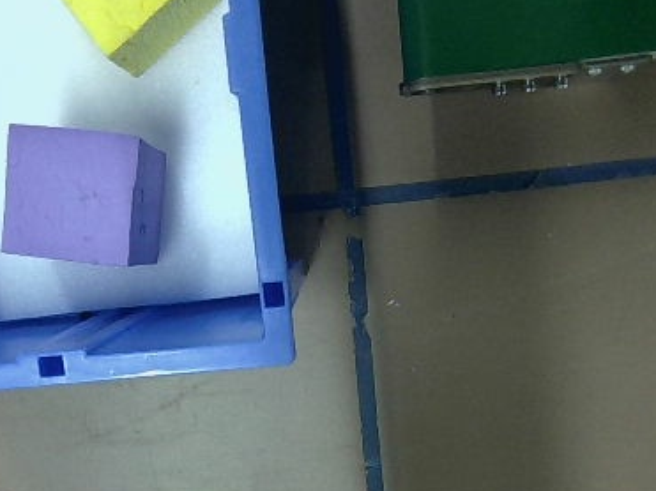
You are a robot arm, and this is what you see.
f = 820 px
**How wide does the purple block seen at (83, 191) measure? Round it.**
7 cm.

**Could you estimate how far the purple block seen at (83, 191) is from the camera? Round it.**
37 cm.

